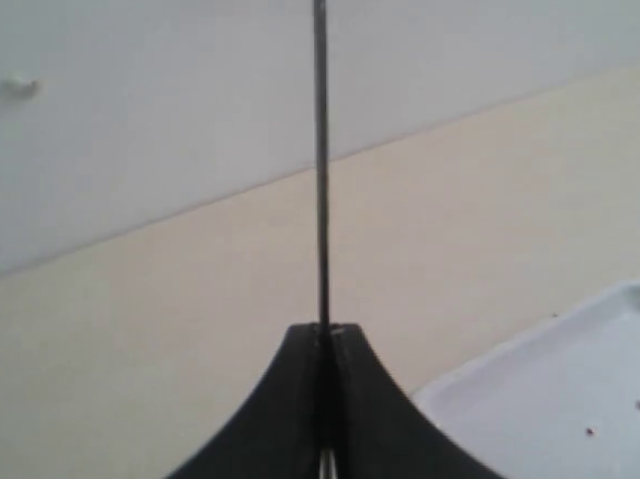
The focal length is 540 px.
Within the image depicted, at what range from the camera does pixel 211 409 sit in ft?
0.971

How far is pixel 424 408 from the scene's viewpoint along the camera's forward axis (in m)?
0.280

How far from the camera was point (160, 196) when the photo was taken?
39.5 centimetres

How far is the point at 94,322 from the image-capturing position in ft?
1.123

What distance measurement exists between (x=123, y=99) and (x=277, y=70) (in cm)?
10.3

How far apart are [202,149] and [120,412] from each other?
0.182 meters

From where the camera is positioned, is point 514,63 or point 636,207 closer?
point 636,207

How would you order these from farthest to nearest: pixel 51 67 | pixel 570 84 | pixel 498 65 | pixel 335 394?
pixel 570 84, pixel 498 65, pixel 51 67, pixel 335 394

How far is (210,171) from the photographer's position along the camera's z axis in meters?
0.400

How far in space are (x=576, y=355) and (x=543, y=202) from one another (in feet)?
0.432

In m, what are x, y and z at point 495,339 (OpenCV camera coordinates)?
(0.101, 0.057, 0.315)

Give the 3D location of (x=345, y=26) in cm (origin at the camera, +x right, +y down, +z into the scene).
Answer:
(1.7, -14.8, 37.1)

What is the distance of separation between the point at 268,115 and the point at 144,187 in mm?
103

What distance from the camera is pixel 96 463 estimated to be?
0.919 feet

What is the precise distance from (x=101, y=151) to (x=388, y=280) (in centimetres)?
20.4

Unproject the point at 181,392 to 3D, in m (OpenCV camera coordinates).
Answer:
(-0.077, 0.085, 0.304)

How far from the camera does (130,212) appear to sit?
15.44 inches

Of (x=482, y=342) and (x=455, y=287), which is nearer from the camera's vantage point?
(x=482, y=342)

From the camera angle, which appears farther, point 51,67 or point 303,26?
point 303,26

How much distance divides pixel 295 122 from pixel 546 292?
0.210 m

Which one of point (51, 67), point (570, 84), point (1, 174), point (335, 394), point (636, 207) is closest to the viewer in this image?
point (335, 394)

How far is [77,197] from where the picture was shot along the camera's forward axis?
0.366m

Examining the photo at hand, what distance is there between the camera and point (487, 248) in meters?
0.366
